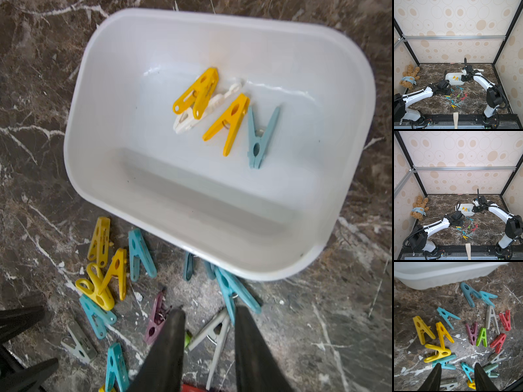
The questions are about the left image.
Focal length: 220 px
From the end effector fingertips to the white storage box at (99, 101) it is 22.6 cm.
